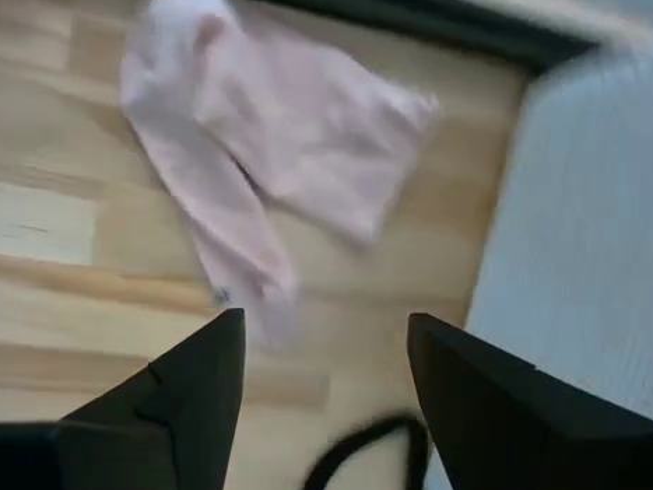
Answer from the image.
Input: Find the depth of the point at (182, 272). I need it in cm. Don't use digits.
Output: twenty-two centimetres
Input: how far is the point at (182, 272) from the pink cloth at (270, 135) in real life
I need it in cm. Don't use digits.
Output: eight centimetres
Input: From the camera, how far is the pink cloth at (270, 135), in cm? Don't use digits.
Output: twenty-two centimetres
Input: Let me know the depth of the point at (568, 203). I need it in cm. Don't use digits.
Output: twenty-one centimetres
